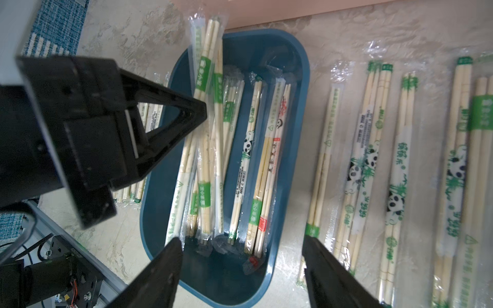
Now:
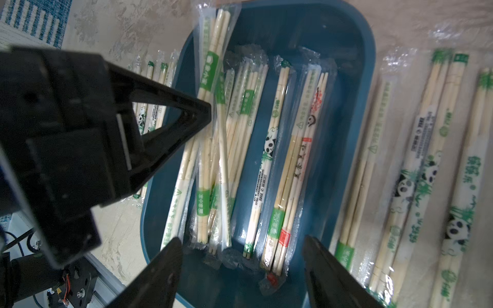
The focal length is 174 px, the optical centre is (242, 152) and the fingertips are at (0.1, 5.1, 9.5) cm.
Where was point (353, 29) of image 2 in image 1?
[295, 53]
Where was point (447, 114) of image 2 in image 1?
[380, 111]
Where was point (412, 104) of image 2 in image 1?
[355, 105]
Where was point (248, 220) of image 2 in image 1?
[232, 210]
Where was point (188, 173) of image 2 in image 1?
[188, 166]
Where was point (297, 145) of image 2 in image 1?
[269, 145]
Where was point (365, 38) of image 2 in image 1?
[302, 62]
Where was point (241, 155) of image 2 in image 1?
[225, 156]
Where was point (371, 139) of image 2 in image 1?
[326, 135]
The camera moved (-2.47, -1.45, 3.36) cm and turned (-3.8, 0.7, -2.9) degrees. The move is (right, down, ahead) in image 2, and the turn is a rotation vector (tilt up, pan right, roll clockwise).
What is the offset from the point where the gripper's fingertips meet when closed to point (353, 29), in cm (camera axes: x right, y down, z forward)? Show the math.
Same point in image 1: (295, 53)
Lens distortion: small
With the camera's turn undone = (295, 53) rotated by (3.8, -0.7, 2.9) degrees = (300, 40)
Shift in x = 300 - 353 = -53 px
Pixels from centre = 300 - 242 = 58 px
Depth = (focal length × move right - pixels from centre × move ahead) / shift = (174 × (-2.47) - 58 × 3.36) / (-53) = (-429.78 - 194.88) / (-53) = -624.66 / (-53) = 11.8 cm
Right of the camera ≈ 7.6 cm
Down from the camera ≈ -7.8 cm
From the fingertips = (right, down, depth) - fingertips = (7.6, -7.8, 11.8) - (0.1, 5.1, 9.5) = (7.5, -12.9, 2.3) cm
Between the fingers? no
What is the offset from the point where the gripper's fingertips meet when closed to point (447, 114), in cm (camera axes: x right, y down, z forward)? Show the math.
Same point in image 1: (380, 111)
Lens distortion: small
With the camera's turn undone = (380, 111) rotated by (3.8, -0.7, 2.9) degrees = (381, 106)
Shift in x = 381 - 447 = -66 px
Pixels from centre = 381 - 242 = 139 px
Depth = (focal length × move right - pixels from centre × move ahead) / shift = (174 × (-2.47) - 139 × 3.36) / (-66) = (-429.78 - 467.04) / (-66) = -896.82 / (-66) = 13.6 cm
Right of the camera ≈ 16.1 cm
Down from the camera ≈ -2.8 cm
From the fingertips = (right, down, depth) - fingertips = (16.1, -2.8, 13.6) - (0.1, 5.1, 9.5) = (16.0, -7.9, 4.1) cm
Between the fingers? no
